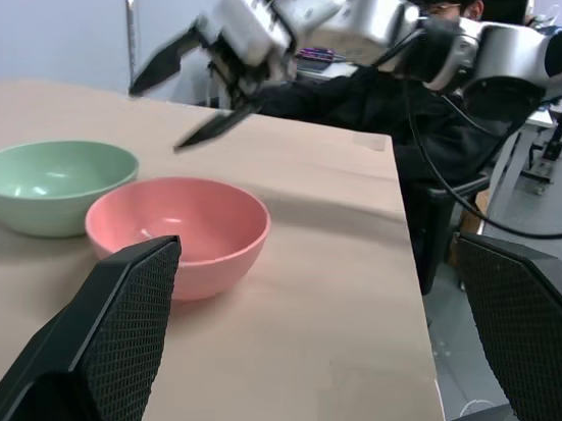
> the depth at point 123,332 (cm)?
~6.9 centimetres
> the depth at point 324,237 (cm)?
~39.8 centimetres
> the depth at point 221,14 (cm)?
~30.4 centimetres
> the depth at point 376,153 (cm)?
~66.4 centimetres
> the depth at point 337,322 (cm)?
~29.6 centimetres
> the depth at point 257,310 (cm)?
~29.7 centimetres
